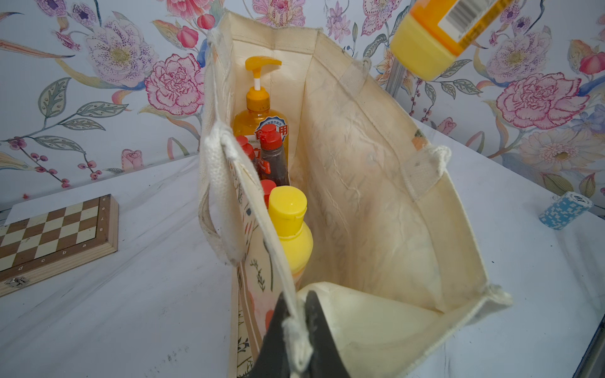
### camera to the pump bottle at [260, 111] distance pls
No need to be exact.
315 mm from the camera.

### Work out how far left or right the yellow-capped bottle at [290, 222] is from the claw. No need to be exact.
Roughly 6 mm to the left for the yellow-capped bottle at [290, 222].

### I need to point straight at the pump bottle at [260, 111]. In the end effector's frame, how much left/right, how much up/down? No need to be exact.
Aligning the claw with the pump bottle at [260, 111] in gripper coordinates takes 58 mm to the left and 36 mm up.

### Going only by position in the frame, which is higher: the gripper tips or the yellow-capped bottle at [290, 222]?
In the frame, the yellow-capped bottle at [290, 222] appears higher than the gripper tips.

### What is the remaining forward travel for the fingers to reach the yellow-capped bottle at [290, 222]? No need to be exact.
56 mm in the pointing direction.

